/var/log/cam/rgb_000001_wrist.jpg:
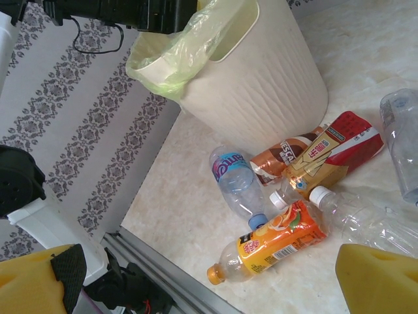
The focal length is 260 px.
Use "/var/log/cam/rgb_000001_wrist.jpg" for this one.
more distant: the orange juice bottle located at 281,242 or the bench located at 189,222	the bench
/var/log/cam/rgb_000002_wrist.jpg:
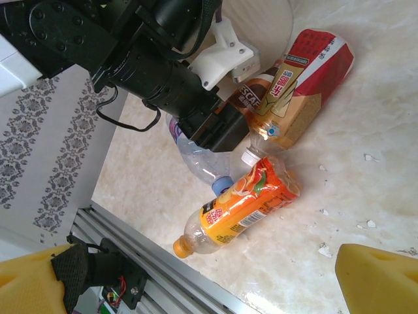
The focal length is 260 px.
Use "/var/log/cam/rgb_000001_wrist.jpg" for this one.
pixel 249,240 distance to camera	39.1 cm
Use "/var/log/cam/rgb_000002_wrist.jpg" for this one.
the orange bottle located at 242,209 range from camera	31.1 cm
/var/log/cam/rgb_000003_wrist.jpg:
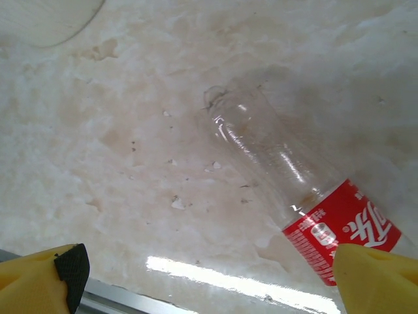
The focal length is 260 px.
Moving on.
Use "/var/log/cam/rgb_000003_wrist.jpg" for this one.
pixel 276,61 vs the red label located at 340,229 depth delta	8.7 cm
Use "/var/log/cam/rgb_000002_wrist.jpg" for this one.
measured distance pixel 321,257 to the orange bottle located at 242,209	10.3 cm
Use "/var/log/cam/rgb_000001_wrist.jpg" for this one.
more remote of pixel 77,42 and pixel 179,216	pixel 77,42
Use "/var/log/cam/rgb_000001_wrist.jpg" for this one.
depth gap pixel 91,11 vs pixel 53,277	24.7 cm
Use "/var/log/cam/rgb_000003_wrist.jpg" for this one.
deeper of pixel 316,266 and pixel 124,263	pixel 124,263
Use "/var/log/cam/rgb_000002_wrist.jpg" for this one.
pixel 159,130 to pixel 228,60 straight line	34.2 cm
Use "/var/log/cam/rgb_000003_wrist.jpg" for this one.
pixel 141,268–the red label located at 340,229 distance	20.6 cm
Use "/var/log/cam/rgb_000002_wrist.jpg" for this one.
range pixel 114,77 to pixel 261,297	30.4 cm
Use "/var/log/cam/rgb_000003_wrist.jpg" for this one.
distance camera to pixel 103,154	30.6 cm
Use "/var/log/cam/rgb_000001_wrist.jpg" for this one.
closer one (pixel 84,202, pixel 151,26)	pixel 151,26
